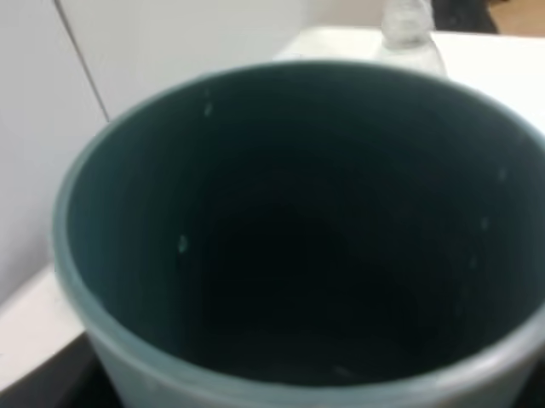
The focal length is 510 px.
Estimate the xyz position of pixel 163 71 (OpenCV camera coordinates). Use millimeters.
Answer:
(-116, -138, 529)

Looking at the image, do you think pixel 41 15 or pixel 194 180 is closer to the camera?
pixel 194 180

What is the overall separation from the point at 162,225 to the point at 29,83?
0.33 metres

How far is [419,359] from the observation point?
14.6cm

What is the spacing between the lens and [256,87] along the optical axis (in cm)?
12.7

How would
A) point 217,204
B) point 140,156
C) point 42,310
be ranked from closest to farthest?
point 140,156 < point 217,204 < point 42,310

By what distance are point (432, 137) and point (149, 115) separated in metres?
0.07

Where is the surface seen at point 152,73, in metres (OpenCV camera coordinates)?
(-0.124, -0.133, 0.517)

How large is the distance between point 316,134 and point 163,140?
0.04m

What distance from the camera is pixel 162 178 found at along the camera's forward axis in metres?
0.12

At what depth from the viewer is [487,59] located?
2.127ft

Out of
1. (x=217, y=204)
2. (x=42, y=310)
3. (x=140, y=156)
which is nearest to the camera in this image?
(x=140, y=156)

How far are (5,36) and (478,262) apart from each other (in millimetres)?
375

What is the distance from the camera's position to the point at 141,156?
0.12 metres

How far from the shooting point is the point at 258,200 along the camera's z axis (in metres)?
0.15

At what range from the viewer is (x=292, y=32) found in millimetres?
743

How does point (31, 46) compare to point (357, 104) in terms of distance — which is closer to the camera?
point (357, 104)

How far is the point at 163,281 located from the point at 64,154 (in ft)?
1.16

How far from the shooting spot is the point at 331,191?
0.479ft

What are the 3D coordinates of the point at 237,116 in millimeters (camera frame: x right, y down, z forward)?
(-10, -23, 130)

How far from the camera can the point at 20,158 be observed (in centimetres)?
40.7

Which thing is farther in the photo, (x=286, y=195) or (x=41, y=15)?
(x=41, y=15)

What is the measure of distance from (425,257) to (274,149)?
49 mm
